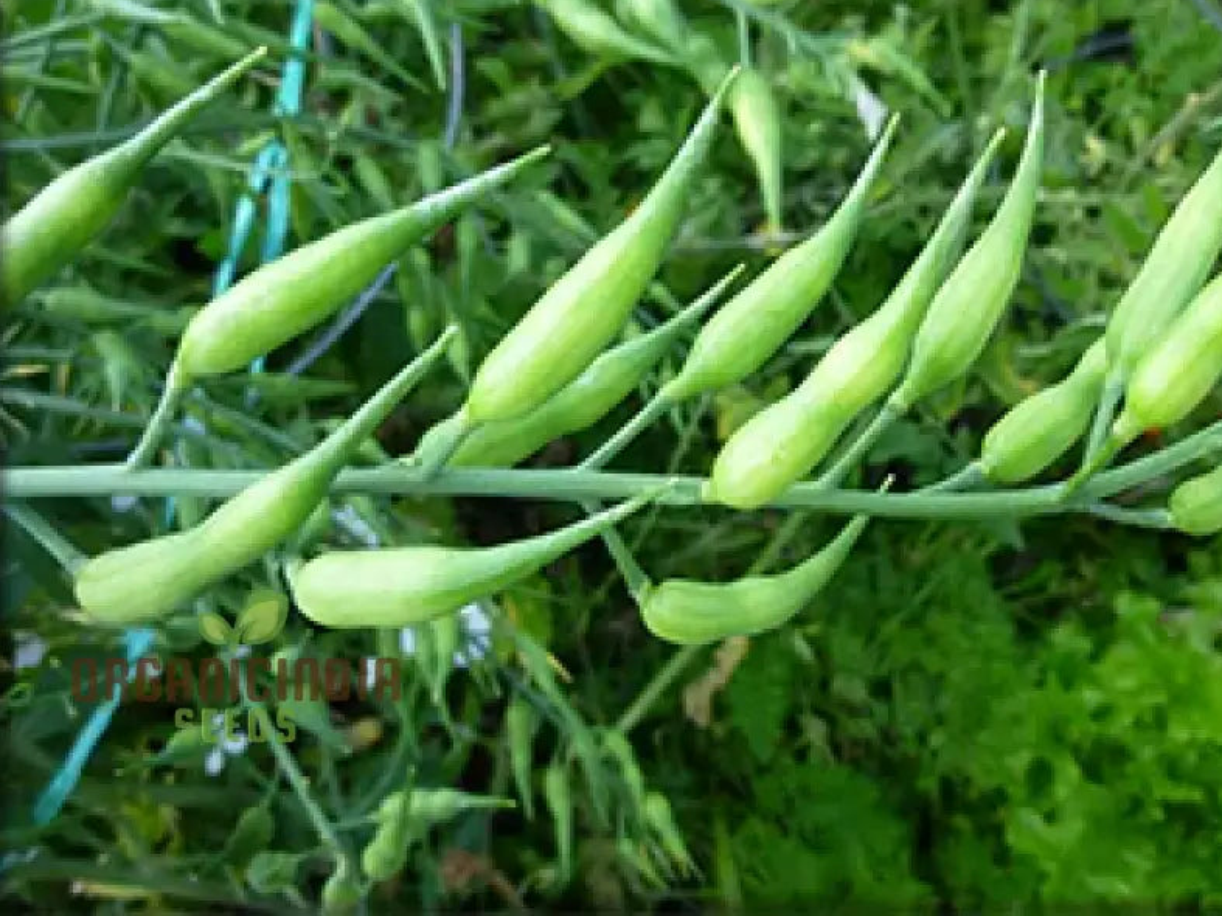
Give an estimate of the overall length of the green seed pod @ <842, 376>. 6.0 cm end to end.
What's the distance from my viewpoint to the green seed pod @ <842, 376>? It's roughly 27.1 cm from the lens.
